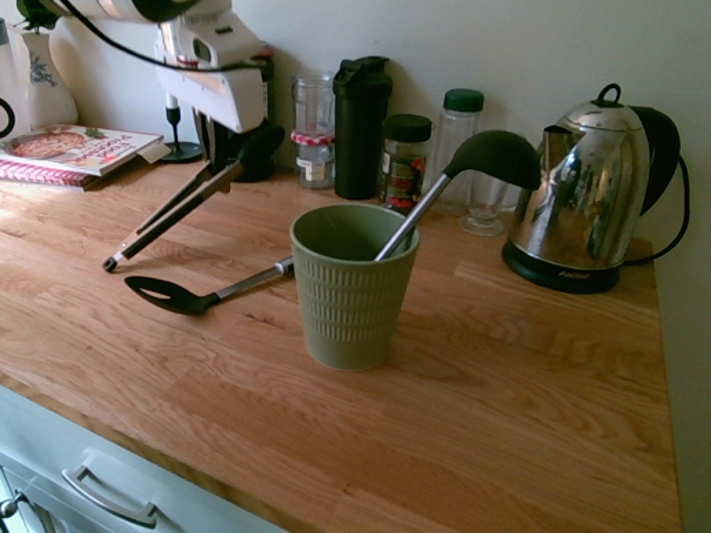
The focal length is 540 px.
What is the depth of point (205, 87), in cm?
66.2
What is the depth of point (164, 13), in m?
0.525
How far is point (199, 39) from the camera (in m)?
0.607
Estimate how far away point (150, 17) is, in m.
0.523
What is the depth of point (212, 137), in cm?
71.1
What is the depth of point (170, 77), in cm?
72.4
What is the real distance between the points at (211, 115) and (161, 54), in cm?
12.2
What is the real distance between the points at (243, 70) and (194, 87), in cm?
9.0
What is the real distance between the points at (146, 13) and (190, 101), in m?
0.187
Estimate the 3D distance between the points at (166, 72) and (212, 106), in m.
0.116
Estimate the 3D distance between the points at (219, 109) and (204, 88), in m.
0.039
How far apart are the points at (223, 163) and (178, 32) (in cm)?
18.9
